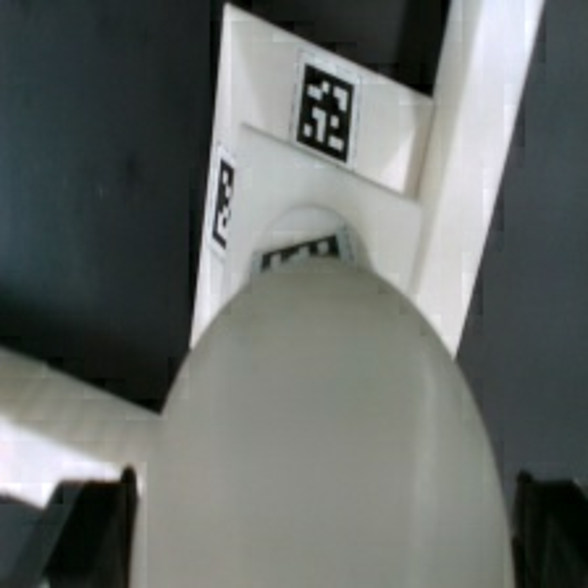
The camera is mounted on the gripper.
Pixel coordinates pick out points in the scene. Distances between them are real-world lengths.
The distance of the spot at pixel (266, 245) from the spot at pixel (232, 460) is about 6.1cm.
Out of the spot at pixel (232, 460) and the spot at pixel (531, 250), the one further from the camera is the spot at pixel (531, 250).
The distance from the camera to the spot at pixel (22, 90) is 17.4cm.
The distance of the spot at pixel (22, 90) from the spot at pixel (339, 119) is about 13.3cm.
For the spot at pixel (266, 245) versus the spot at pixel (413, 59), closer to the camera is the spot at pixel (266, 245).
